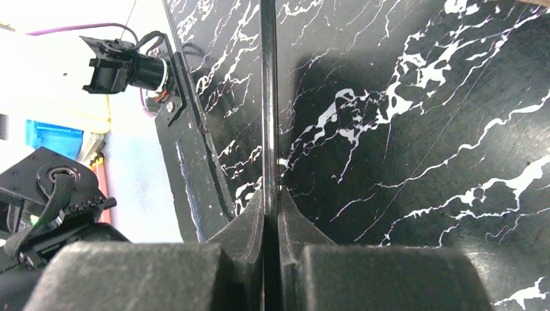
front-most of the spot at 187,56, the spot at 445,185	The spot at 445,185
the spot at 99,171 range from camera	78.7 centimeters
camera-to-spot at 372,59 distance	25.5 centimeters
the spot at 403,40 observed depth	23.6 centimeters
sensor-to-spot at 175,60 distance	52.8 centimeters
